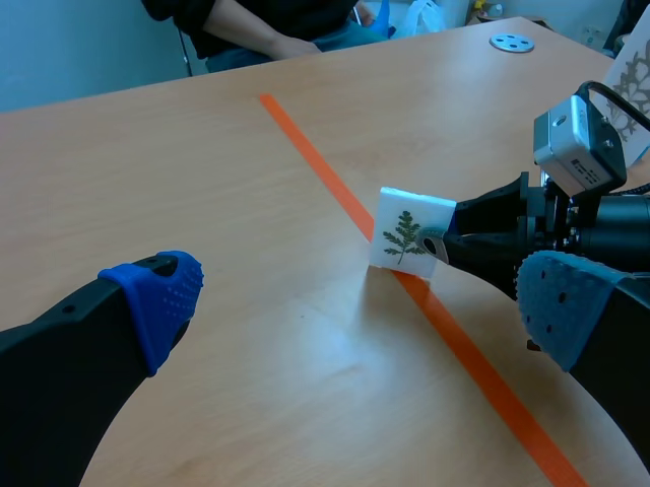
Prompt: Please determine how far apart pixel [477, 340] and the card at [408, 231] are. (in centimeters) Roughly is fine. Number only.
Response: 10

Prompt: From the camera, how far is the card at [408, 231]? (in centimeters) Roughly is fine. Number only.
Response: 31

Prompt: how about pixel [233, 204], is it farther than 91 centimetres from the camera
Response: No

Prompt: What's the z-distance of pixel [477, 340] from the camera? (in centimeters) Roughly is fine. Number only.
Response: 31

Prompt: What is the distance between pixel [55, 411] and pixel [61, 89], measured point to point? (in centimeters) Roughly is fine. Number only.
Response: 110

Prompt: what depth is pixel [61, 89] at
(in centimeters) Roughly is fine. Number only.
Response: 91

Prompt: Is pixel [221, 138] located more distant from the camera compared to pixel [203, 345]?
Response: Yes

